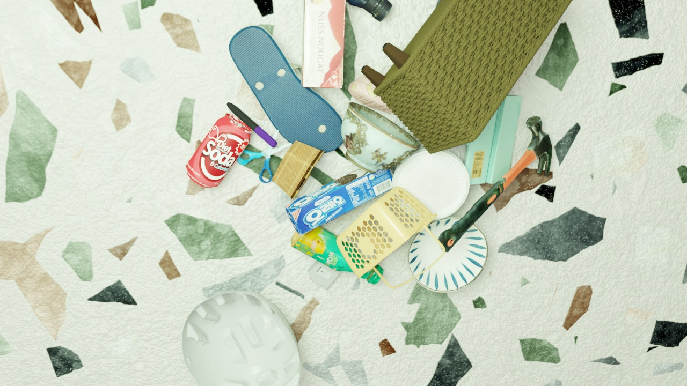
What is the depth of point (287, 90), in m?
0.930
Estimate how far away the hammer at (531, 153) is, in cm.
102.2
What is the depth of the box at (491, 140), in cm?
101.5
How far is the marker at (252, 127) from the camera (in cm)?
96.9
